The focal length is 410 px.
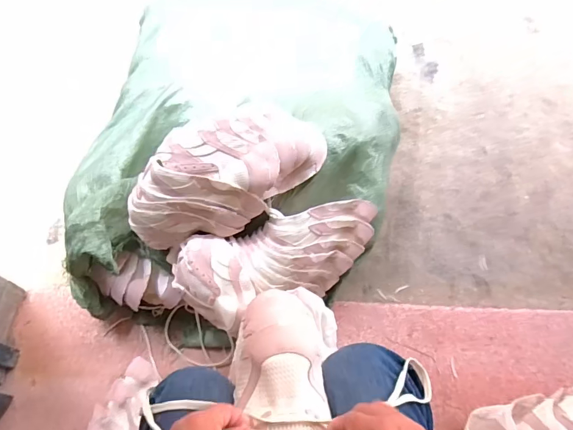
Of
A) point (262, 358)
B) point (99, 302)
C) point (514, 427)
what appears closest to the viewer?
point (262, 358)

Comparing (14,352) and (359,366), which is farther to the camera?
(14,352)

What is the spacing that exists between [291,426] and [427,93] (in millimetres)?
1179

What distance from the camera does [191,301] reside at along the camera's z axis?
775mm

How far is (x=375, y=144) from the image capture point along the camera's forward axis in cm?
86.4

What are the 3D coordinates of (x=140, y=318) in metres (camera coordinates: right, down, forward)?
(-0.324, 0.230, 0.910)

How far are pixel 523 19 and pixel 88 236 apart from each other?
162.8cm

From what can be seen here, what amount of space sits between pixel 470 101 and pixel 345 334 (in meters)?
0.907

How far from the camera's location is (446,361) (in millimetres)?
850

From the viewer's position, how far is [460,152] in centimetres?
116.6

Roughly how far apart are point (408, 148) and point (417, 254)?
298mm

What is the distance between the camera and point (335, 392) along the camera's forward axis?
1.433 feet

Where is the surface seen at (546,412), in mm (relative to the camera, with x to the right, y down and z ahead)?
(429, 326, 691)

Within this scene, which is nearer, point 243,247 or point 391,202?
point 243,247

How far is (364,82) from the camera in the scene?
93.9cm

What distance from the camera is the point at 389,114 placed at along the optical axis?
89.5 centimetres

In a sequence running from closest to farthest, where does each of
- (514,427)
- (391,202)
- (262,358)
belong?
(262,358) → (514,427) → (391,202)

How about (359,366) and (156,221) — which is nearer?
(359,366)

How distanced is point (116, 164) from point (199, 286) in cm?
32.6

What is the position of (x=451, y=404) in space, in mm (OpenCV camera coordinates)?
(313, 360, 794)

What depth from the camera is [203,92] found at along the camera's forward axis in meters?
0.952

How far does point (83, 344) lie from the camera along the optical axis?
2.958 ft

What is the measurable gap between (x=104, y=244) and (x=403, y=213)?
0.703 meters
